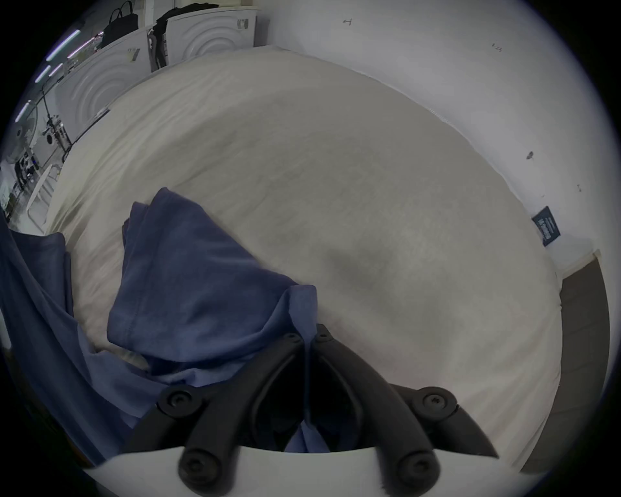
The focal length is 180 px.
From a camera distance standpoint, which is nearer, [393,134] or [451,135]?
[393,134]

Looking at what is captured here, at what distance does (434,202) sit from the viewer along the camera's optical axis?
182 millimetres

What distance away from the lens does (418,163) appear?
0.699 feet

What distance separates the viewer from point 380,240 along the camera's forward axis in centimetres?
14.8

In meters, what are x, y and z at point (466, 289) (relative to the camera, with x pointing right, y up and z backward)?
(0.158, -0.041, -0.140)

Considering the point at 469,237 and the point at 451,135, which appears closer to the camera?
the point at 469,237

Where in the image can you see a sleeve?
(189,269)

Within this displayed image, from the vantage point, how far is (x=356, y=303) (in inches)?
5.08

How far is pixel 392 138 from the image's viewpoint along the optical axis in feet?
0.75

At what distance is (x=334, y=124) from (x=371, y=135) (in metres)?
0.05

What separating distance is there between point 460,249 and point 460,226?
0.04 m

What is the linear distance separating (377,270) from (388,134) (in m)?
0.23

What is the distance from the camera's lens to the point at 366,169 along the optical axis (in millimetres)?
181

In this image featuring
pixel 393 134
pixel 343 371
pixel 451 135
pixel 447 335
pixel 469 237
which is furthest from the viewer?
pixel 451 135

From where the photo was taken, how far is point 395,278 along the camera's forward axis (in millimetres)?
136

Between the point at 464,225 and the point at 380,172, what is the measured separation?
0.13 m

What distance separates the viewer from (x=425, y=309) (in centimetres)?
12.7

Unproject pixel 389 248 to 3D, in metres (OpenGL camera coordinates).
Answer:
(0.066, 0.000, -0.145)
